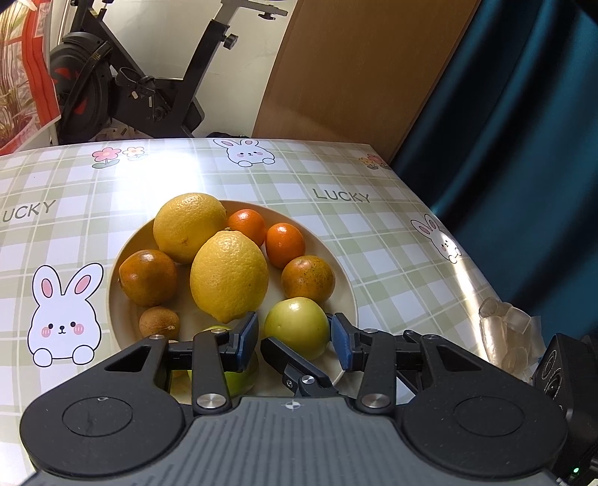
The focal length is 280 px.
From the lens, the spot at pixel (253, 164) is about 0.36 meters away.
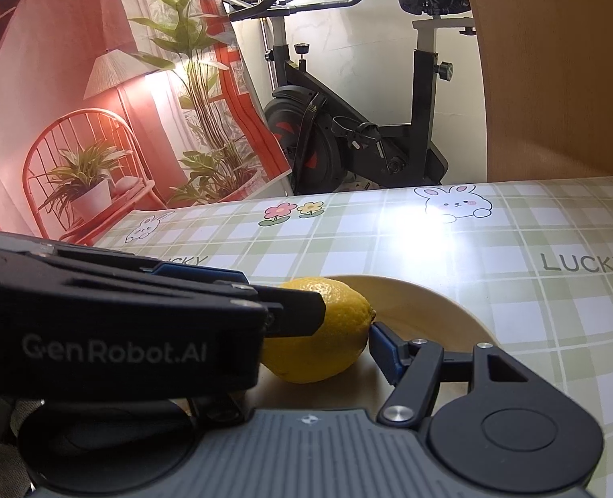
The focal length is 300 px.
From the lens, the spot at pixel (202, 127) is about 0.97 meters away.
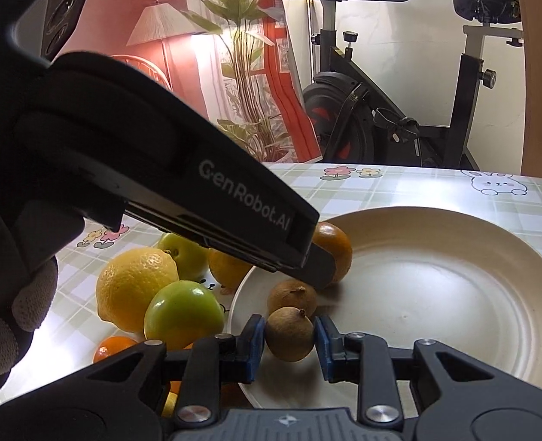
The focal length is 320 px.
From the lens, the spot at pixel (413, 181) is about 0.33 meters away.
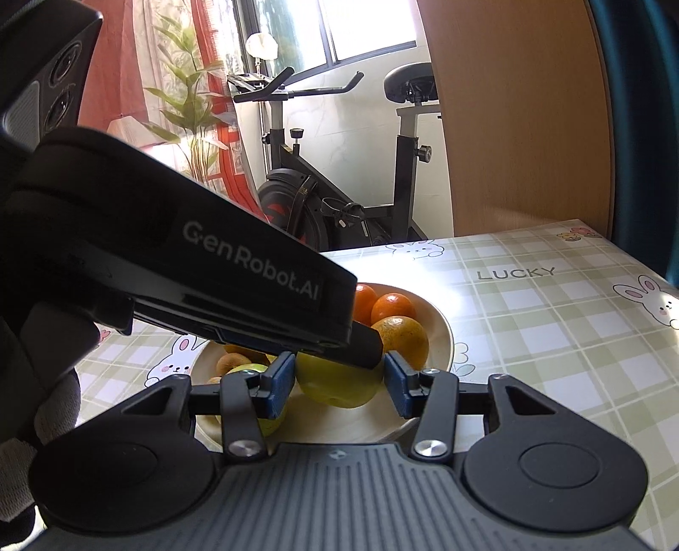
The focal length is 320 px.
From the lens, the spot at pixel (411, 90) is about 0.73 meters away.
